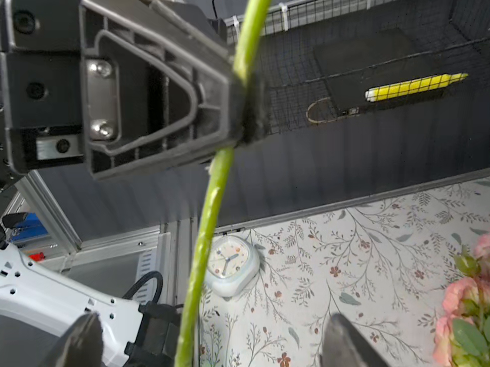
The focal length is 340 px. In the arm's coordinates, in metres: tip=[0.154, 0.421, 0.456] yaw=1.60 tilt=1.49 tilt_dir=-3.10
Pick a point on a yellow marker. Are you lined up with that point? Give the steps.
Yellow marker: at (417, 87)
Where the gripper would land, going straight down: below the image
Gap right in the image ≈ 0.244 m
Gap up in the image ≈ 0.344 m
Image right, in the arm's axes = (cos(yaw), sin(yaw)) = (cos(1.60), sin(1.60)) = (-0.029, 1.000)
Image up, in the arm's axes = (-sin(yaw), cos(yaw)) = (-1.000, -0.029)
Move = gap right · image right + gap up · image up = 0.244 · (-0.029, 1.000) + 0.344 · (-1.000, -0.029) = (-0.351, 0.234) m
Goal = tip + move = (0.154, 0.421) + (-0.351, 0.234) = (-0.197, 0.655) m
Length of the move = √((-0.351)² + 0.234²) = 0.422 m
Lined up (within 0.02 m)? 0.422 ≥ 0.02, so no
